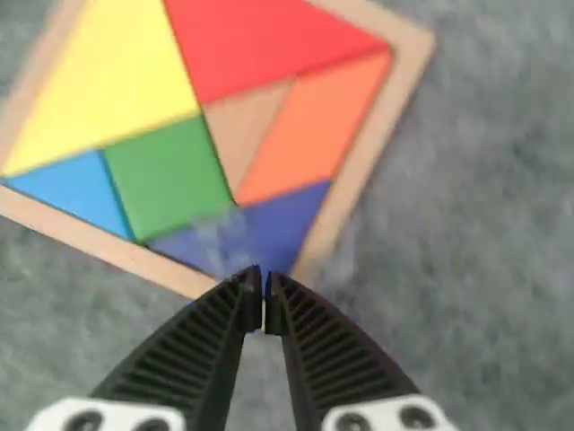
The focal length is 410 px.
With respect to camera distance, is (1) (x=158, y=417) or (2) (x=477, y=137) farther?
(2) (x=477, y=137)

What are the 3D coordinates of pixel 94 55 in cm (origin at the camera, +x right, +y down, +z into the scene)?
(-6.4, -5.3, 13.9)

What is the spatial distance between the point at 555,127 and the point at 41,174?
18.8 cm

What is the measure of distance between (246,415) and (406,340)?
6.6 centimetres

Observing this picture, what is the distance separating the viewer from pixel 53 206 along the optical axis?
0.142 m

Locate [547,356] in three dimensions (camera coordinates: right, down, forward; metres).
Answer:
(0.102, 0.056, 0.156)

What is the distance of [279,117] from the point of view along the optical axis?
0.143 m

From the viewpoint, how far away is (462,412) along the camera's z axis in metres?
0.155

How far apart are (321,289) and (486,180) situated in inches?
2.94

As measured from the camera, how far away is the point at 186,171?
14.3 cm

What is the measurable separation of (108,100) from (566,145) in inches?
6.65

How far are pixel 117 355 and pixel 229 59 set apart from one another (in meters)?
0.114

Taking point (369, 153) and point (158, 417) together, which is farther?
point (369, 153)

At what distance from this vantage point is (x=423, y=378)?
0.155 metres

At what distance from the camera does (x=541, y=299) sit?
0.511ft

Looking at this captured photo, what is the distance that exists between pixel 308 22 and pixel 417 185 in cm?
7.0

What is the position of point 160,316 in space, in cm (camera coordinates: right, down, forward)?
(-4.5, 3.9, 15.1)

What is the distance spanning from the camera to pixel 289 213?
144 millimetres

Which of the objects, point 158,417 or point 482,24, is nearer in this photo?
point 158,417

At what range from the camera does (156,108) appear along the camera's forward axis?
13.8 cm

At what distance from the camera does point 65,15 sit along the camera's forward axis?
0.138m
